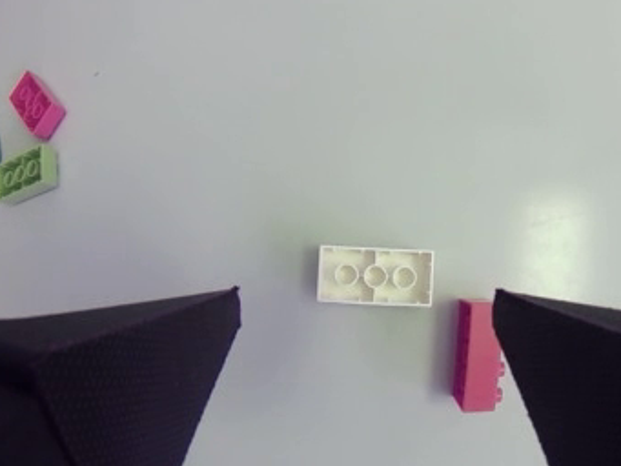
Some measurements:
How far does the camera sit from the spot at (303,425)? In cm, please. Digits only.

25

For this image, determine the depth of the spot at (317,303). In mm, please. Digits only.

251

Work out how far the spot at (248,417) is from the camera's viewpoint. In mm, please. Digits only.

253

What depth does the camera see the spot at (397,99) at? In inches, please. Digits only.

10

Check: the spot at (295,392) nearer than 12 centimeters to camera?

no

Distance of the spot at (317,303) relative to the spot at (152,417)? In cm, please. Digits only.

18

